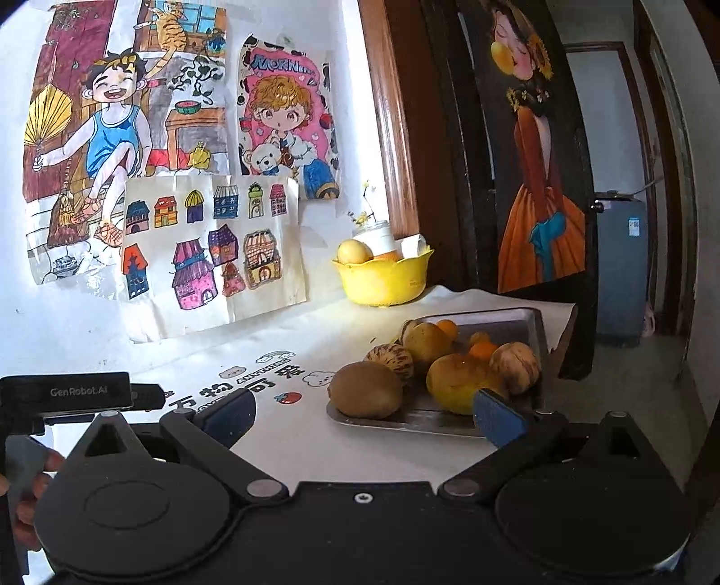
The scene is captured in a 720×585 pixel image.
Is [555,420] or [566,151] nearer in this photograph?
[555,420]

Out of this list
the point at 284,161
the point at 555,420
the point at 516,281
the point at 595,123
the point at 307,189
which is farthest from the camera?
the point at 595,123

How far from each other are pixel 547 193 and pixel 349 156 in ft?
2.405

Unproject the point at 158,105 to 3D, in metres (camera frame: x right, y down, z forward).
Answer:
(-0.335, -0.334, 0.397)

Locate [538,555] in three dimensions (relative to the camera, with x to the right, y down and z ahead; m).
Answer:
(0.026, 0.037, 0.035)

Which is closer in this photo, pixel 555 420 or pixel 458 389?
pixel 555 420

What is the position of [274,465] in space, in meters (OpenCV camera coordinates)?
(-0.071, 0.123, 0.240)

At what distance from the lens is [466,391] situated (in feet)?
0.828

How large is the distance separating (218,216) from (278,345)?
0.240 m

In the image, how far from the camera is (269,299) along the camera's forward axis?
61.1 centimetres

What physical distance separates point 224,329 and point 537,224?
1.002 m

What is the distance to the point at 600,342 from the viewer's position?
5.284ft

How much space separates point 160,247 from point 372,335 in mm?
360

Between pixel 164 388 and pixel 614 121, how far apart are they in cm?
265.3

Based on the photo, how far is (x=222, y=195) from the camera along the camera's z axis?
0.520m

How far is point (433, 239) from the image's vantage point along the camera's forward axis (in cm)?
78.9

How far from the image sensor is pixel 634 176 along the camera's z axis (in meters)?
1.558

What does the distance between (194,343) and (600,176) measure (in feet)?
7.891

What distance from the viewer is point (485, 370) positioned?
0.848 ft

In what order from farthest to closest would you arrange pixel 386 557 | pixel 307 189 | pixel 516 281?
pixel 516 281
pixel 307 189
pixel 386 557

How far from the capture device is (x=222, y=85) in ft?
1.575

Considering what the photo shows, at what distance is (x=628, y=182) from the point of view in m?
1.601

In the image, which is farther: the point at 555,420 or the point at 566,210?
the point at 566,210
